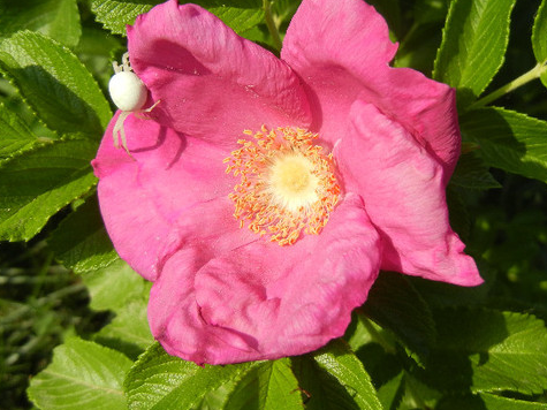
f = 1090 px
As the crow flies, the white crab spider seen at 127,98 to the yellow flower center seen at 282,183 is 4.9 cm.
From the lens, the yellow flower center is about 23.7 cm away.
The z-distance from the camera to point 379,311 is 21.2 cm.
The white crab spider is at a depth of 20.1 cm.
The distance from the camera to point 220,112 is 22.0 cm.
Looking through the camera, point 177,105 is about 21.5 cm away.
